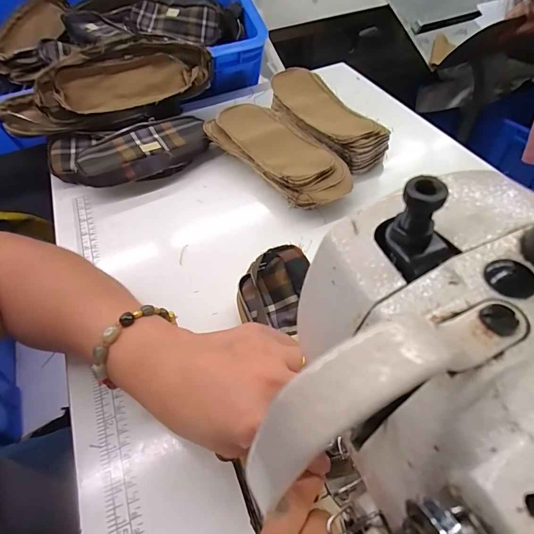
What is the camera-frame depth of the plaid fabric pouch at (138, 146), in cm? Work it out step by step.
Opposite edges: (49, 168), (209, 140)
True size across the line of sight ~ 22.1 cm
Size in pixels = sqrt((209 - 49)**2 + (168 - 140)**2) = 162 px
Focal length ~ 350 px
Depth = focal length * true size / size in pixels = 350 * 22.1 / 162 = 47.7 cm
